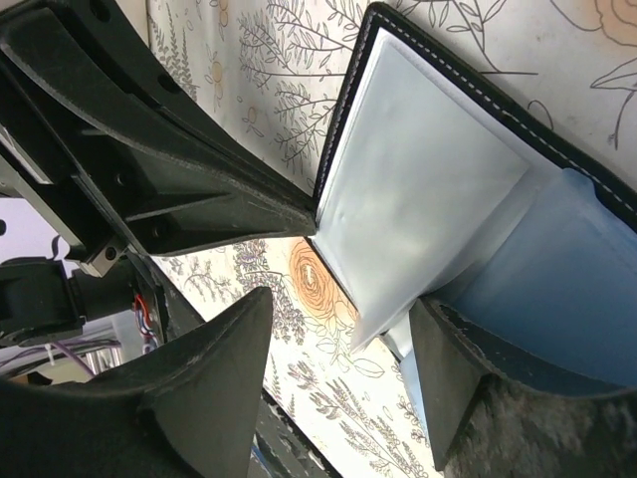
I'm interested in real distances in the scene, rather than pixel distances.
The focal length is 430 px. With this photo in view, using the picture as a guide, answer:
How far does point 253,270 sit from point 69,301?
12.35 inches

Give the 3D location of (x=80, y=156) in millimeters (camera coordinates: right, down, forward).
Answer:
(-89, -31, 165)

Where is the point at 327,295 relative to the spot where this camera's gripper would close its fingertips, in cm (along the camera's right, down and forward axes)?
(-0.3, 0.6, 5.2)

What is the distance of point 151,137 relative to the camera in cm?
16.1

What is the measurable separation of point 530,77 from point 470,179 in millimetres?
29

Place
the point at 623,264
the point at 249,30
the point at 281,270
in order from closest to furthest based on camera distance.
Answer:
1. the point at 623,264
2. the point at 249,30
3. the point at 281,270

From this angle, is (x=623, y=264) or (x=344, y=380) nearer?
(x=623, y=264)

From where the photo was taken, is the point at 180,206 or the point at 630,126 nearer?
the point at 630,126

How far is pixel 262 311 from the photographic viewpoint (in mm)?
133

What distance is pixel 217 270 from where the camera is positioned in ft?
1.03

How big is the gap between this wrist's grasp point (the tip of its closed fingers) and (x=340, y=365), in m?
0.07

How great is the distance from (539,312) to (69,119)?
16.8 cm

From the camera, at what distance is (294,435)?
268 mm

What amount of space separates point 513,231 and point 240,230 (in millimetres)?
118

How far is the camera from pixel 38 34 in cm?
14.3

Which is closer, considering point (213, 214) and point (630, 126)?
point (630, 126)

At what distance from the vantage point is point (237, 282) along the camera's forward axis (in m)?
0.29

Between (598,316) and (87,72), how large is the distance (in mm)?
173

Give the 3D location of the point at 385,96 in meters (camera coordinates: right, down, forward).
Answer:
(0.021, -0.045, 0.135)

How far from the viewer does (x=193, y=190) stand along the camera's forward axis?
7.13 inches

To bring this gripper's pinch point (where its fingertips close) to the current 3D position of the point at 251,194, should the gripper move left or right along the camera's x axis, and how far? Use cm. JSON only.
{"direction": "left", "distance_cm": 3.4}

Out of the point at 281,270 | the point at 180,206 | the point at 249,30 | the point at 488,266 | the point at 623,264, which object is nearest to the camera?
the point at 623,264

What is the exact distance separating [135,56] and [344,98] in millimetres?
84

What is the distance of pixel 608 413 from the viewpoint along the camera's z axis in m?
0.04

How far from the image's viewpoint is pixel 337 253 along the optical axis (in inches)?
6.87

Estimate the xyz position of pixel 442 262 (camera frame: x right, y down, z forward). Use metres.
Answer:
(0.037, 0.007, 0.128)

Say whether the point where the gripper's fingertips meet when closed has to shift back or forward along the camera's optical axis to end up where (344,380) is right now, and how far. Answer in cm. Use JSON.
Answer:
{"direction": "forward", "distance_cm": 5.7}
